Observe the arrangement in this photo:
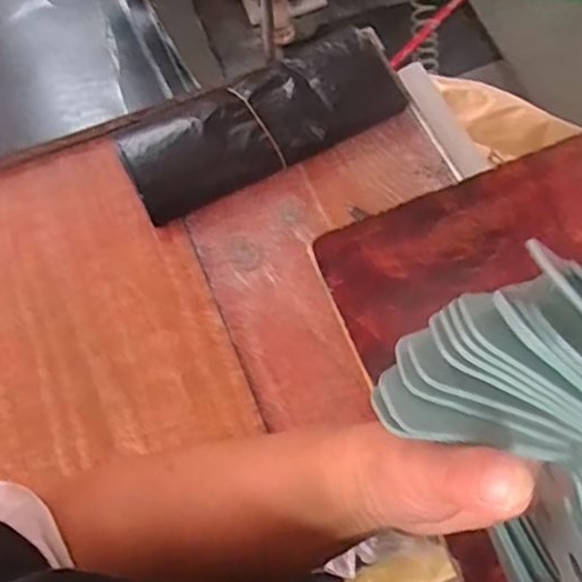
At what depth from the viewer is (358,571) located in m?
1.053

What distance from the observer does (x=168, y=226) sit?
0.715 meters

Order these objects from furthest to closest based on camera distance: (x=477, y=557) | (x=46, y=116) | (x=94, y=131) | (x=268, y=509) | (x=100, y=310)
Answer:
(x=46, y=116)
(x=94, y=131)
(x=100, y=310)
(x=477, y=557)
(x=268, y=509)

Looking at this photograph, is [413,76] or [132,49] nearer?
[413,76]

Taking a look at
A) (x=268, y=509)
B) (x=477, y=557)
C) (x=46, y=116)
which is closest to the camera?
(x=268, y=509)

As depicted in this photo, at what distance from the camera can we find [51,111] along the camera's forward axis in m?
1.340

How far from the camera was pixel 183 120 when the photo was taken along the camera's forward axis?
0.734m

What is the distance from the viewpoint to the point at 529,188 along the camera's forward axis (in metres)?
0.480

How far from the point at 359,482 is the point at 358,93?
0.559 metres

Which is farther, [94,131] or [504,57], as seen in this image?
[504,57]

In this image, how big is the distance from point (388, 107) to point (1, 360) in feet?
1.586

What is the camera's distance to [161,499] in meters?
0.301

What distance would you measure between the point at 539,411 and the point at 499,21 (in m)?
1.690

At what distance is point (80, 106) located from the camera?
1.354 m

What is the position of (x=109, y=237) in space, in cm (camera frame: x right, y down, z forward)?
(-19.0, -5.6, 71.8)

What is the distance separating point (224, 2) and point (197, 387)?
5.056ft

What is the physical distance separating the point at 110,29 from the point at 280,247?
89.1 centimetres

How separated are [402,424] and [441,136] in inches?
23.67

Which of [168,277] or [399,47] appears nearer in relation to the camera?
[168,277]

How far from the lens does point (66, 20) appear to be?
139.7cm

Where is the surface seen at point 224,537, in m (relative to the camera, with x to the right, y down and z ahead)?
(-0.028, 0.105, 0.294)

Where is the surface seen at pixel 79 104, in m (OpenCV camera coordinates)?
(-0.417, -0.367, 1.353)

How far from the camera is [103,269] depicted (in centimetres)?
69.9
